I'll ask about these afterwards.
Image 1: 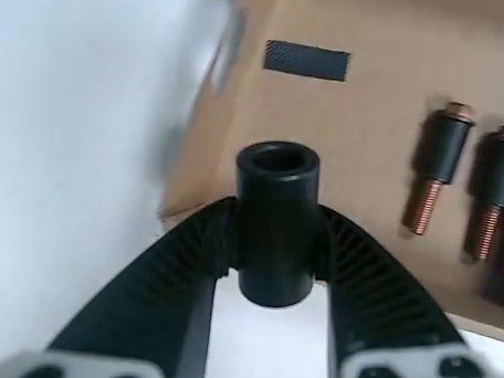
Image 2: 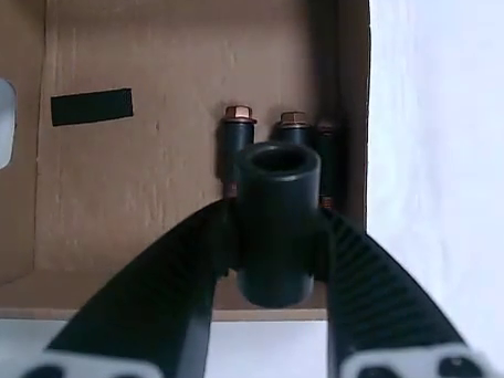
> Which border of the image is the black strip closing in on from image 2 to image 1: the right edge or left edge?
right edge
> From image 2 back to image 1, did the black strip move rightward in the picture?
yes
